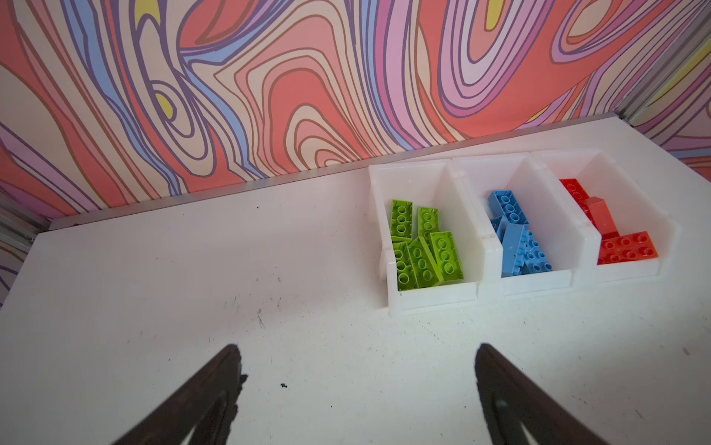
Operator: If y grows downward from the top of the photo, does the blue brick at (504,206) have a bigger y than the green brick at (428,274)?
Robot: No
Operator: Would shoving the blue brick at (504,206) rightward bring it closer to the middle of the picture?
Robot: No
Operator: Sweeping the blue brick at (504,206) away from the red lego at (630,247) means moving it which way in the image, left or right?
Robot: Left
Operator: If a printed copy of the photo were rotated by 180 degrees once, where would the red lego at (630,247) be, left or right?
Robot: Left
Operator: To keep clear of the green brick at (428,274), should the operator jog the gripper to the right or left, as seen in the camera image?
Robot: Left
